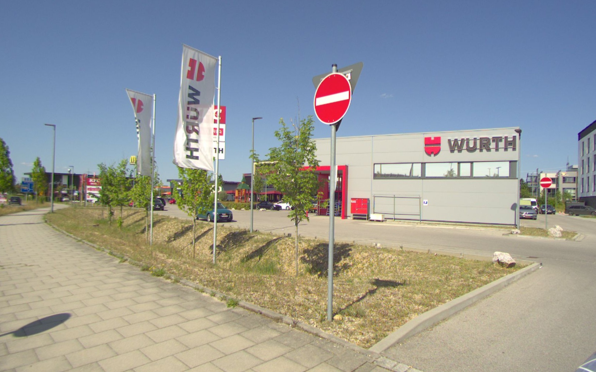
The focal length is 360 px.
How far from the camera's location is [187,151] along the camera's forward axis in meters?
12.6

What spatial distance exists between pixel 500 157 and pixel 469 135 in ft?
8.13

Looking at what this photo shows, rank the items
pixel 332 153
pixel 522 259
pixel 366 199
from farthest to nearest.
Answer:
pixel 332 153 → pixel 366 199 → pixel 522 259

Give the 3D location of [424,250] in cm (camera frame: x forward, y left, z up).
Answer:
(1236, -436, -215)

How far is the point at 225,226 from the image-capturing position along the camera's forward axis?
22484mm

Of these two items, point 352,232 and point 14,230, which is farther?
point 352,232

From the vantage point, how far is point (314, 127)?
11080mm

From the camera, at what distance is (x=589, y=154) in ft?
202

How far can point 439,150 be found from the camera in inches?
1049

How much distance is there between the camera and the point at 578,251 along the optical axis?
12900 millimetres

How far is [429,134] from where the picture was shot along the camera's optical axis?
27.1 meters

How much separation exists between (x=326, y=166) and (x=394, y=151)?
223 inches

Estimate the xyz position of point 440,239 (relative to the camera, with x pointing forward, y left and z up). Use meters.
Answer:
(16.38, -6.54, -2.35)

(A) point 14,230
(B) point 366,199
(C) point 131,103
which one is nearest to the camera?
(A) point 14,230

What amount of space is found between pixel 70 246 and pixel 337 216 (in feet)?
83.9

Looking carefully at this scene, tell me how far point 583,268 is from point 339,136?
22.6m

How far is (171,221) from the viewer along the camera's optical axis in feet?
91.4

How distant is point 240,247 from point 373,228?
8.32 m

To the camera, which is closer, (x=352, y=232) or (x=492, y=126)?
(x=352, y=232)

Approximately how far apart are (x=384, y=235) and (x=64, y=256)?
13485 millimetres

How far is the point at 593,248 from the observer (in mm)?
13640

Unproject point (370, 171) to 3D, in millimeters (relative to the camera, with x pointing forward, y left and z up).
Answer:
(29177, -5900, 1174)

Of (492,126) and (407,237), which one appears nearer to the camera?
(407,237)
